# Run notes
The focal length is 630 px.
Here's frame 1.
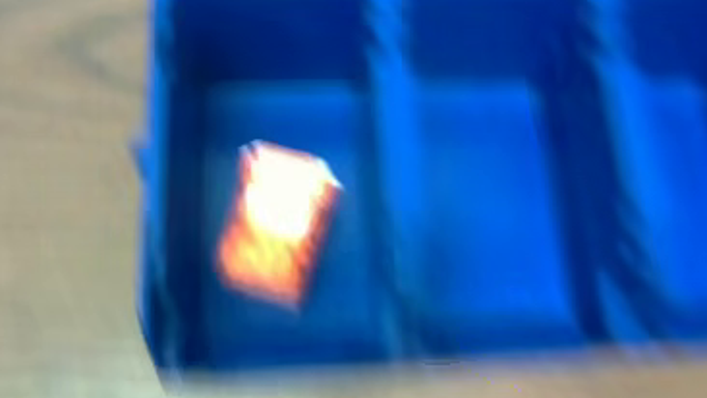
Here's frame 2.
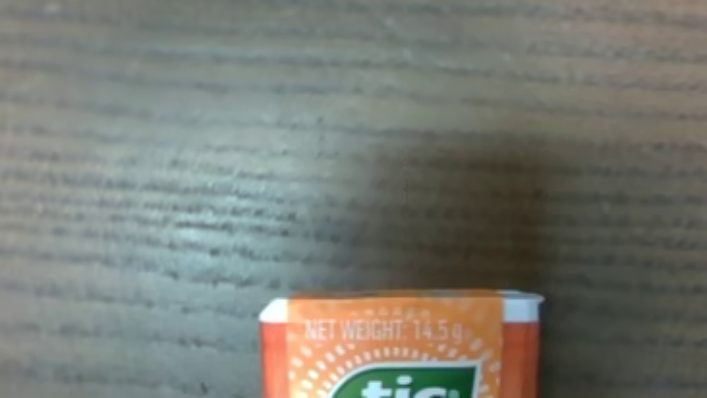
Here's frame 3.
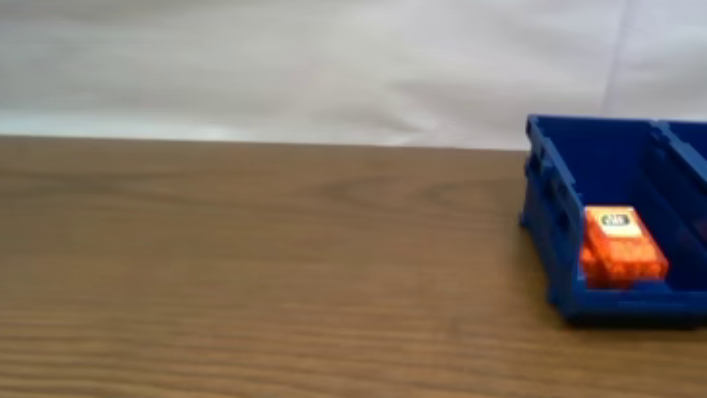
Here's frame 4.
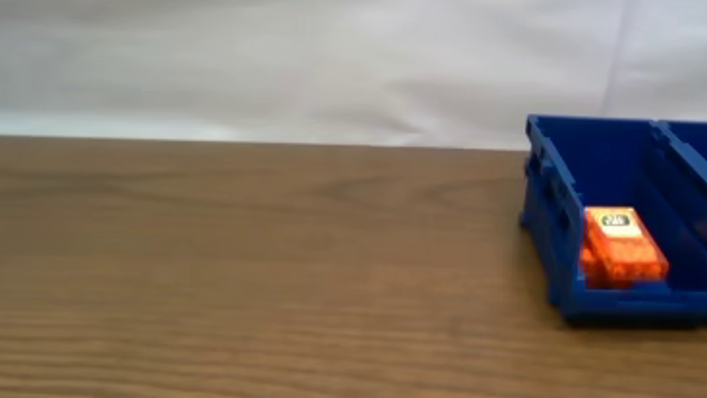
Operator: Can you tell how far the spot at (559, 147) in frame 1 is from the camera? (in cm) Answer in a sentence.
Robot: Measured from the camera, the spot at (559, 147) in frame 1 is 32.7cm away.
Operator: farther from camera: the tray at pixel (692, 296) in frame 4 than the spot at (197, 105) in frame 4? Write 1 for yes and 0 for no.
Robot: 0
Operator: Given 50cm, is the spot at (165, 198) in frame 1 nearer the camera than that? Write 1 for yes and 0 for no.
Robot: 1
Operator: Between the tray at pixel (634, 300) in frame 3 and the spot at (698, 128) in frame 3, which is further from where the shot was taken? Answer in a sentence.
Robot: Ranking the spot at (698, 128) in frame 3 and the tray at pixel (634, 300) in frame 3 by depth, the farther comes out as the spot at (698, 128) in frame 3.
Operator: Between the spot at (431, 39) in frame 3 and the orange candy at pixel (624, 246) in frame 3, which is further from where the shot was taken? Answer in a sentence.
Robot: When the orange candy at pixel (624, 246) in frame 3 and the spot at (431, 39) in frame 3 are compared by camera distance, the farther is the spot at (431, 39) in frame 3.
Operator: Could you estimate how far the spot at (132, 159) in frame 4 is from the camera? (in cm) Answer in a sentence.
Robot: Relative to the camera, the spot at (132, 159) in frame 4 sits at a depth of 58.1cm.
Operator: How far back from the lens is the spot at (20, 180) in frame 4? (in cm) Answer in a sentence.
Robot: The scene depth at the spot at (20, 180) in frame 4 is 54.2cm.
